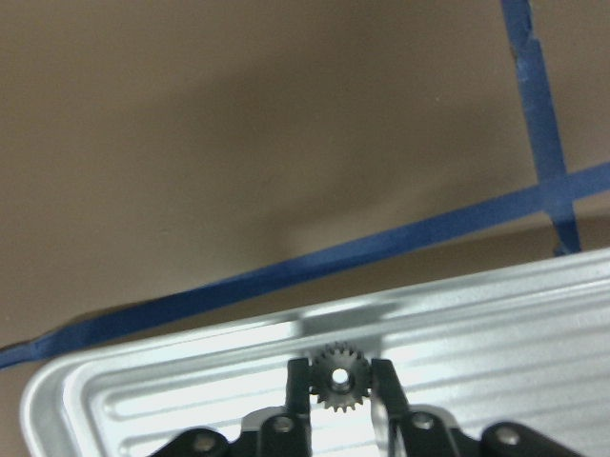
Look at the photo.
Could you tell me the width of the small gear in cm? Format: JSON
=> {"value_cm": 1.9}
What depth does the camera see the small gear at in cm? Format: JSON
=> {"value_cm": 14.9}
